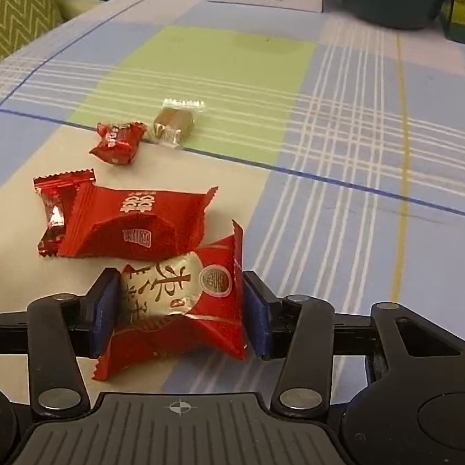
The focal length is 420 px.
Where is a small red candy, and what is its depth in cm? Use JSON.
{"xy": [118, 147], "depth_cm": 23.1}
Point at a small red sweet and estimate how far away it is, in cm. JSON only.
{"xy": [56, 189], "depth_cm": 20.6}
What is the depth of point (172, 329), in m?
0.121
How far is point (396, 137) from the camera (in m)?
0.234
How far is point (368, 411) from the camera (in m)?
0.051
